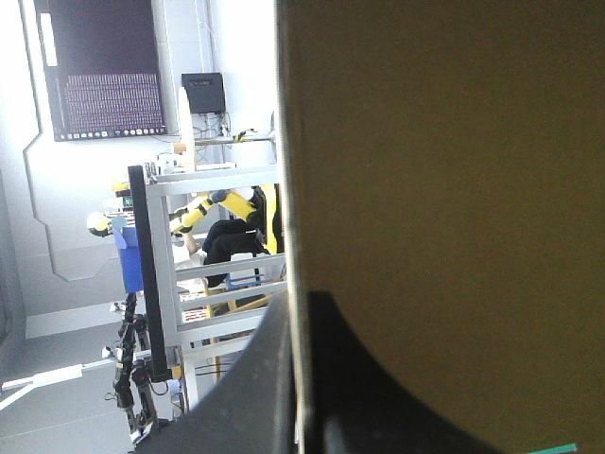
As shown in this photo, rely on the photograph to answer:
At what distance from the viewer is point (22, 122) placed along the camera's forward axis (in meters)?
4.071

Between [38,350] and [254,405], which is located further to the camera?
[38,350]

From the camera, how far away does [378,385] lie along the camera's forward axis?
7.5 cm

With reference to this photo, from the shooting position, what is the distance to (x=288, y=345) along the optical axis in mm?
89

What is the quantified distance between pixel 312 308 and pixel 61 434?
3.867 meters

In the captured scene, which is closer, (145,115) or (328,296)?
(328,296)

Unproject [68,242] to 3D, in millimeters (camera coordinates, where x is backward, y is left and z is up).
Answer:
(-4313, 2105, -357)

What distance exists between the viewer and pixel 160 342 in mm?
1221

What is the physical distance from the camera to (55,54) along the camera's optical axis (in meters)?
4.069

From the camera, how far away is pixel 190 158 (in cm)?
328.4

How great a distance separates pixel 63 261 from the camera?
4328 millimetres

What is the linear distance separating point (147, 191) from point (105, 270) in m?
3.629

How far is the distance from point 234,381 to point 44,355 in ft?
15.609

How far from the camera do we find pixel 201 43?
4.444 m

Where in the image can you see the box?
[444, 189]

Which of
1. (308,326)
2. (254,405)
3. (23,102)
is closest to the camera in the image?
(254,405)

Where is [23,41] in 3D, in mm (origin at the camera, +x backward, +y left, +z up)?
(-3979, 2320, 1371)

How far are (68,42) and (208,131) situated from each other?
1.391 m
